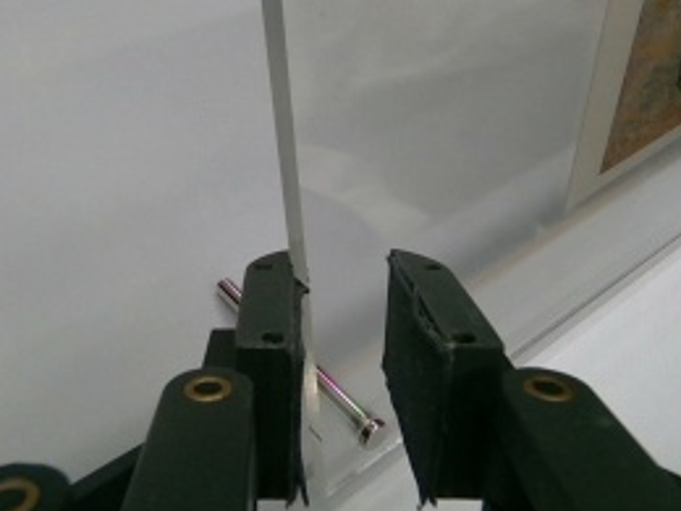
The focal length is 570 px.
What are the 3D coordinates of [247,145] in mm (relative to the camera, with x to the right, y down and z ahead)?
(-35, -41, 211)

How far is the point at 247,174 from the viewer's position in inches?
7.97

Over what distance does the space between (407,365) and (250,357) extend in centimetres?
2.8

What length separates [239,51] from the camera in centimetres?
24.3

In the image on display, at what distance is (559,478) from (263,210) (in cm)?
15.0

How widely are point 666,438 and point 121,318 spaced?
0.166 meters

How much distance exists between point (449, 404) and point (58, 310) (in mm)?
123

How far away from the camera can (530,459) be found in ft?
0.212

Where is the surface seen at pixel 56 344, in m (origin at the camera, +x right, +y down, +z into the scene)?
(-0.079, 0.025, 0.150)

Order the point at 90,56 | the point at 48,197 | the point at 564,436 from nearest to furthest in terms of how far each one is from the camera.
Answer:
the point at 564,436, the point at 48,197, the point at 90,56

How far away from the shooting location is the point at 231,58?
23.8cm

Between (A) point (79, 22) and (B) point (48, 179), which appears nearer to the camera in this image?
(B) point (48, 179)

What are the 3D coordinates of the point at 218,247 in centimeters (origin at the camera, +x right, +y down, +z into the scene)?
(-4.0, -0.3, 18.1)

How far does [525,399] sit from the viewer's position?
0.234ft

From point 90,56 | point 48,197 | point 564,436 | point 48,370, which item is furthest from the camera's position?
point 90,56

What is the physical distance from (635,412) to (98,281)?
0.555ft

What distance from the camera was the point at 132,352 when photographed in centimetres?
15.4

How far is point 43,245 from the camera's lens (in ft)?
0.547

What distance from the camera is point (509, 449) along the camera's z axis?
7.0 centimetres

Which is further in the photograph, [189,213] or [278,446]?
[189,213]

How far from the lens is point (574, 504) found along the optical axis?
0.055 meters

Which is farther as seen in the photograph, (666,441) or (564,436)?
(666,441)

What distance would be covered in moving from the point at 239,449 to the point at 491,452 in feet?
0.121
